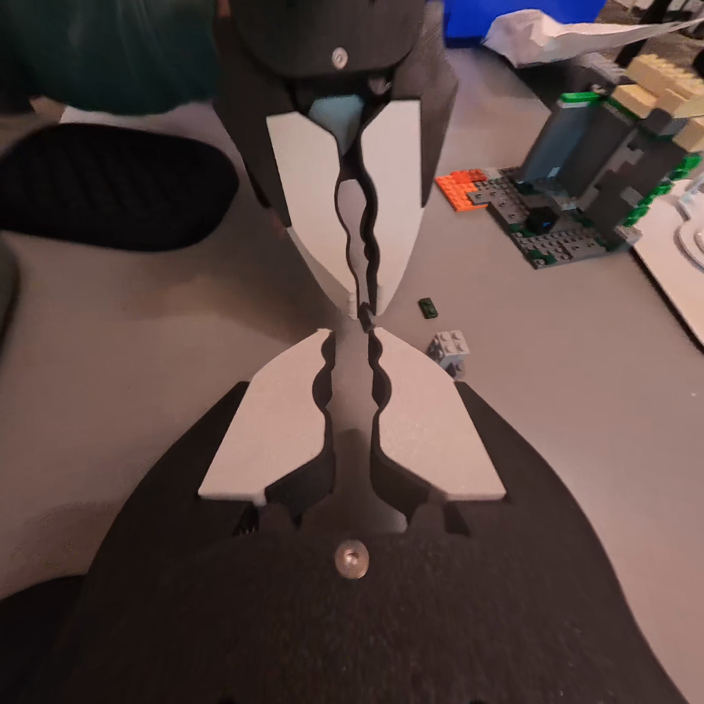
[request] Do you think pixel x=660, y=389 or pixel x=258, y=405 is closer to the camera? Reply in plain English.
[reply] It's pixel x=258, y=405.
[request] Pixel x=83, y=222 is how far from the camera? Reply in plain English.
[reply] I'd estimate 20.6 cm.
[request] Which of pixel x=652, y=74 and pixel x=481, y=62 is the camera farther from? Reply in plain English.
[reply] Pixel x=481, y=62 is further.
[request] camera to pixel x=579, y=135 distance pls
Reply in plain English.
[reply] Somewhere near 25.6 cm.
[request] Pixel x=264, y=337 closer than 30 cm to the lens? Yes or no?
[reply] Yes.
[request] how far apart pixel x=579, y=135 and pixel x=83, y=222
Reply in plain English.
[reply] Just about 39.9 cm.
